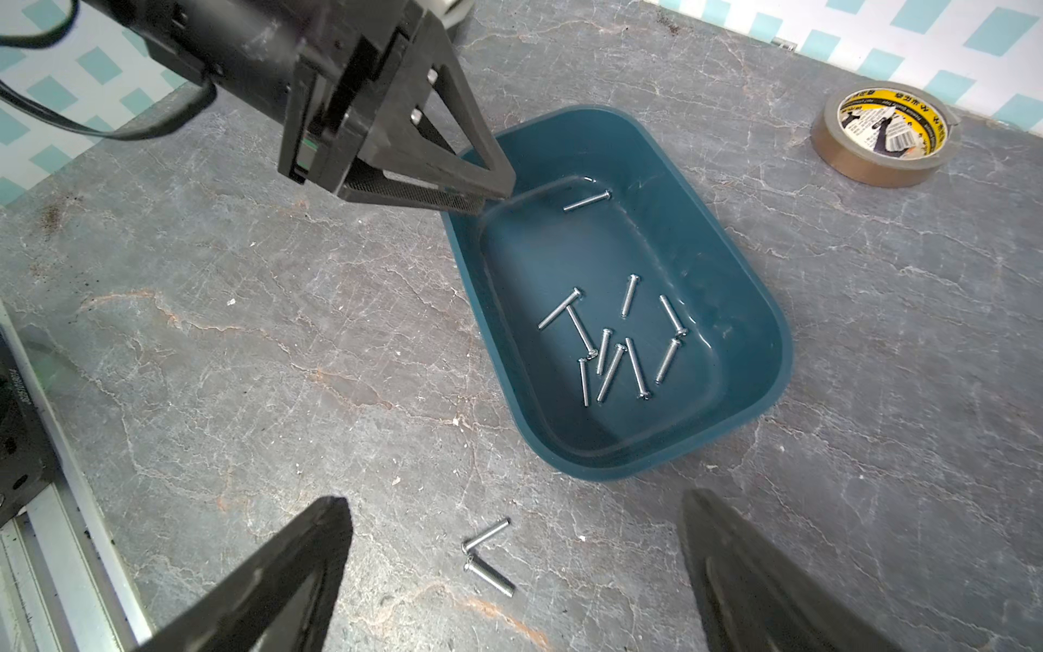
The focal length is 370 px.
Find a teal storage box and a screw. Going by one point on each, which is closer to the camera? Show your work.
Teal storage box: at (530, 250), depth ≈ 32.2 cm
Screw: at (675, 343), depth ≈ 27.2 cm
Depths: 27.2 < 32.2
Closer to the camera: screw
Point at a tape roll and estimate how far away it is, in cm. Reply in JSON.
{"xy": [885, 130], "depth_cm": 32.1}
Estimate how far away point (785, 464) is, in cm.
23.9
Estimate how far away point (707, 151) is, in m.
0.351
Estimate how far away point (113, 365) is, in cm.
31.8
